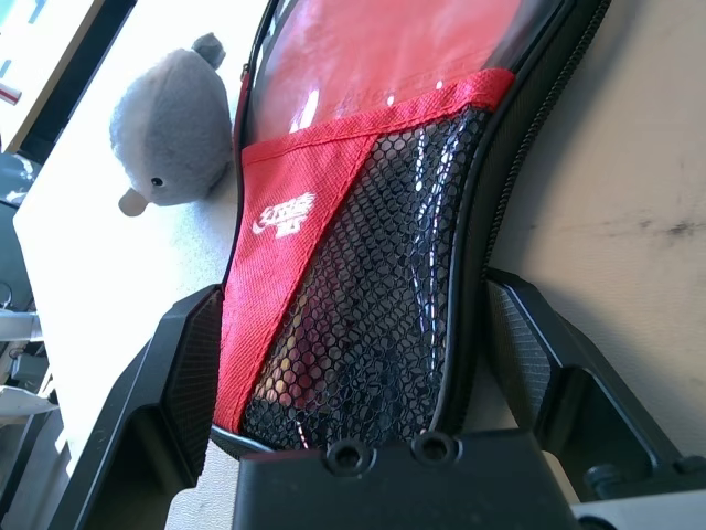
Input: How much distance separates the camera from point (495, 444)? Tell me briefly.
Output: Roughly 6.2 cm from the viewpoint.
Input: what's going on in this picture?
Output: a black gripper is around a red and black pouch with a mesh front, with a grey and white plush toy lying nearby on a pale surface.
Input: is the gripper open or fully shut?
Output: it's open
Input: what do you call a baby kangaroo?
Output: a joey
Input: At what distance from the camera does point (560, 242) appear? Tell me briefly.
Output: About 12.7 cm.
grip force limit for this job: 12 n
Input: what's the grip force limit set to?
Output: the grip force limit is 12 n.
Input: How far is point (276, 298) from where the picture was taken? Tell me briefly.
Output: Depth: 15.6 cm.
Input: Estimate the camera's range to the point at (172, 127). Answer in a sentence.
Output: It's roughly 21.3 cm from the lens.
